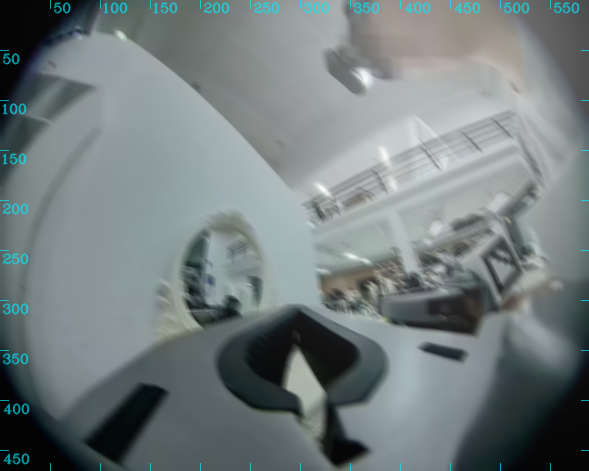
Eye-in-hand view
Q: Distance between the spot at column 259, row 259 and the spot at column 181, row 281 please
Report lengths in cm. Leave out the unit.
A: 45.4
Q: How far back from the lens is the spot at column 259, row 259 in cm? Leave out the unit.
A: 84.8
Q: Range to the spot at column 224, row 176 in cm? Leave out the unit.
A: 84.3
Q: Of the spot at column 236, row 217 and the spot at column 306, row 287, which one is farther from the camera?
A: spot at column 306, row 287
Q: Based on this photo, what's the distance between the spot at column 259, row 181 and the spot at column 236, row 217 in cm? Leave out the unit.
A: 50.9
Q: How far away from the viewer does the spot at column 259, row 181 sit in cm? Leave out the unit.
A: 112.6
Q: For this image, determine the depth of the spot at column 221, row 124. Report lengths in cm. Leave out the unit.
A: 98.4
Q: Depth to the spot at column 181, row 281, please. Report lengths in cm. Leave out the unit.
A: 48.6
